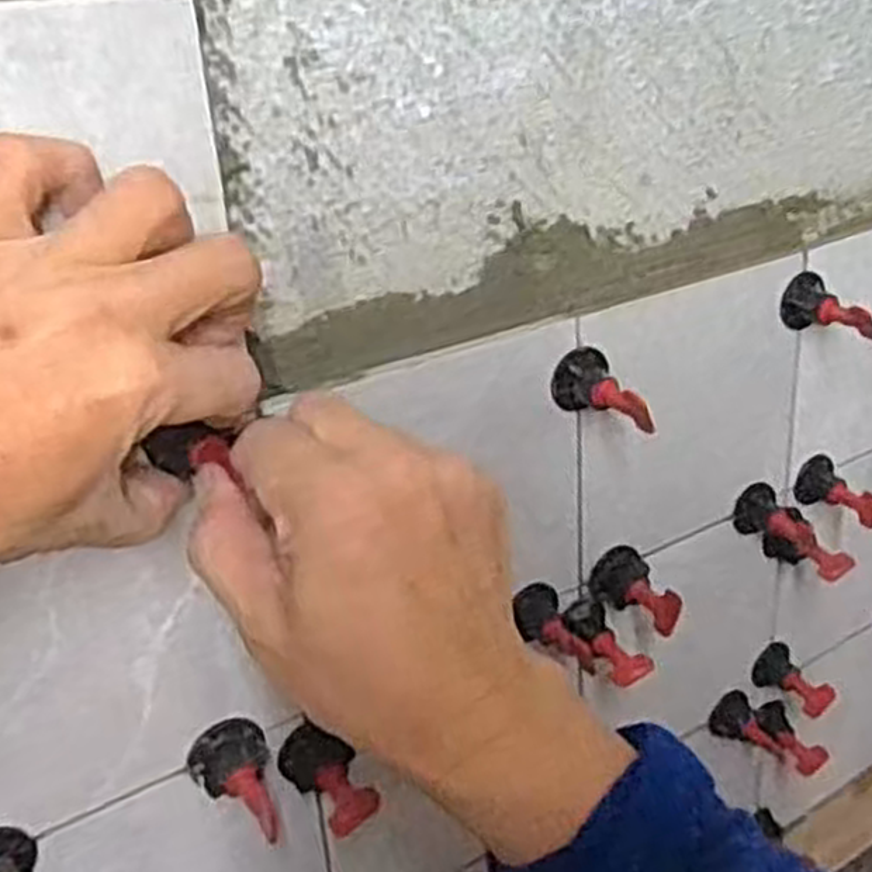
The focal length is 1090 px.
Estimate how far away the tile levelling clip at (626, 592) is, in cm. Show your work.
Endpoints: (596, 561), (681, 617)
Real span ≈ 5.2 cm
Span in the image = sqrt((681 - 596)^2 + (617 - 561)^2) = 102 px
Distance from the camera = focal length * real span / span in the image = 1090 * 5.2 / 102 = 55.6 cm
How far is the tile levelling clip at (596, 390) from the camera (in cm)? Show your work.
Endpoints: (549, 384), (651, 412)
Real span ≈ 4.7 cm
Span in the image = sqrt((651 - 549)^2 + (412 - 384)^2) = 106 px
Distance from the camera = focal length * real span / span in the image = 1090 * 4.7 / 106 = 48.3 cm
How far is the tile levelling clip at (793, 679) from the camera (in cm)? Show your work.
Endpoints: (759, 654), (825, 714)
Real span ≈ 5.6 cm
Span in the image = sqrt((825 - 759)^2 + (714 - 654)^2) = 89 px
Distance from the camera = focal length * real span / span in the image = 1090 * 5.6 / 89 = 68.6 cm
